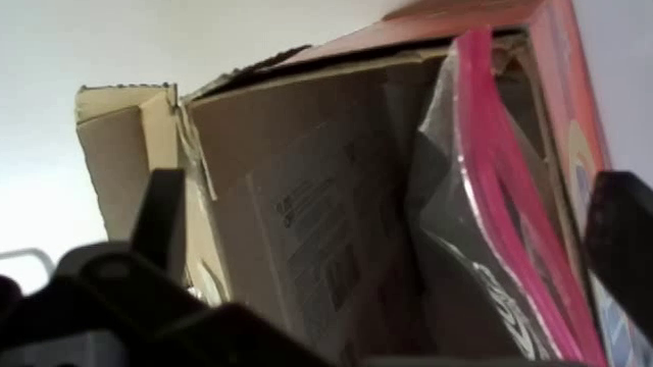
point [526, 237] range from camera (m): 0.19
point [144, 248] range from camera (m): 0.12
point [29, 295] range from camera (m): 0.11
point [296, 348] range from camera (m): 0.09
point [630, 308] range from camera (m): 0.15
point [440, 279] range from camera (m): 0.42
